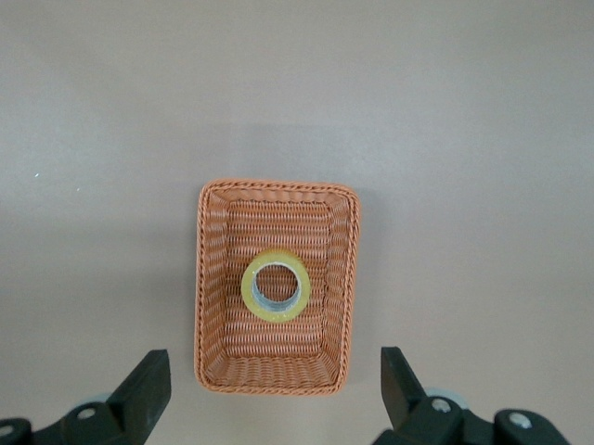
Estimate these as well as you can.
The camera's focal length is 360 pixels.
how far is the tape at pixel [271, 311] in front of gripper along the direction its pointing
~40.7cm
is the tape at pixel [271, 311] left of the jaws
yes
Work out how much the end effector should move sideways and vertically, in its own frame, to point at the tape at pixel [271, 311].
3.1cm left and 13.0cm down
